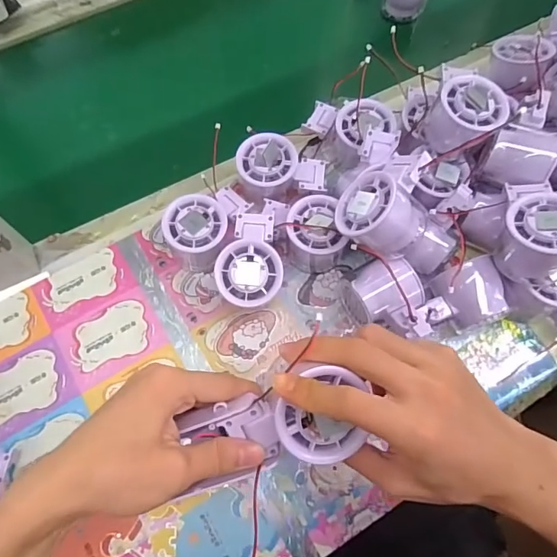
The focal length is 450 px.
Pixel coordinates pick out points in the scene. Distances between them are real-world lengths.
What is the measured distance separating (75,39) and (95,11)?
0.193 feet

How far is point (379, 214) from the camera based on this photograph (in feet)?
1.18

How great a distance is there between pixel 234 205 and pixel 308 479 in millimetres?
253

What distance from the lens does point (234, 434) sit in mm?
277

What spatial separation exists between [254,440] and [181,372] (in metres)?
0.06

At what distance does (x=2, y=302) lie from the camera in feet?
1.35

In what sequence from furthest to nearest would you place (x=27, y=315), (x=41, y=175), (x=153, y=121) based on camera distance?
(x=41, y=175)
(x=153, y=121)
(x=27, y=315)

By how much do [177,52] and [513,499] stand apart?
27.75 inches

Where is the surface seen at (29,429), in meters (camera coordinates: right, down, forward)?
(-0.218, 0.132, 0.382)

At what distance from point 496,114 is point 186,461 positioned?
0.37 metres

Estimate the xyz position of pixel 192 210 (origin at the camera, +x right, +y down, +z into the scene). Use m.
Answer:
(-0.079, -0.062, 0.407)

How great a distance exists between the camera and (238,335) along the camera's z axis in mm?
423

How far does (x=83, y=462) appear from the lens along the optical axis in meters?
0.23

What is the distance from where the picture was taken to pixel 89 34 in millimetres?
629

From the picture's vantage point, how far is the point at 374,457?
281 millimetres

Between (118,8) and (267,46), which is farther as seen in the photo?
(267,46)

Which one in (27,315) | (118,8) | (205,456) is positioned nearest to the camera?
(205,456)

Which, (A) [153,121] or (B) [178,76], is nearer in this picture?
(A) [153,121]

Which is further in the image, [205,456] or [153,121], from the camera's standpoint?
[153,121]

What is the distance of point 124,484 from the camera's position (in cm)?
23.3

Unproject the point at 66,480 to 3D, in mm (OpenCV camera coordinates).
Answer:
(-108, 103, 223)

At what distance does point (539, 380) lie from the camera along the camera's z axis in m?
0.43

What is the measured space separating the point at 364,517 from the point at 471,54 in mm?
525
